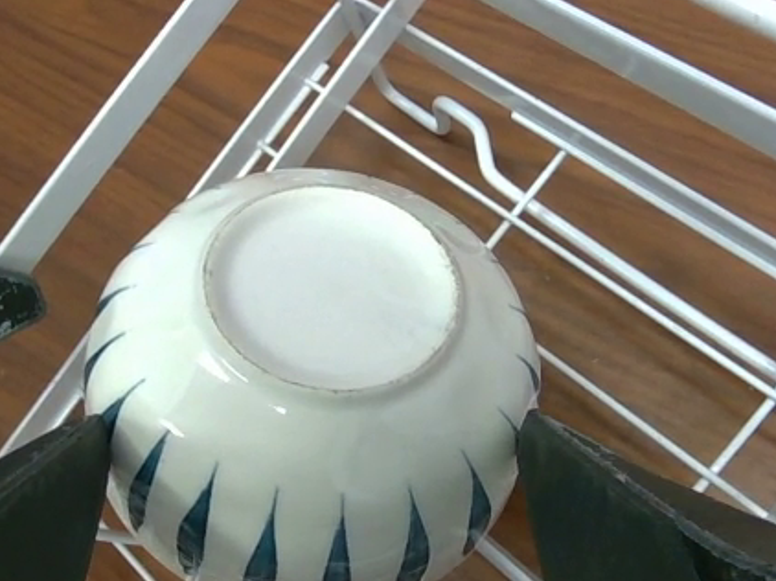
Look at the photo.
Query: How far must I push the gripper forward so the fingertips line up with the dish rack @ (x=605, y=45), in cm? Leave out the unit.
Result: 6.4
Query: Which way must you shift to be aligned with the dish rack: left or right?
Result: right
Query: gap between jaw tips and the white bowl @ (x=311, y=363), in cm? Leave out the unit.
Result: 1.9
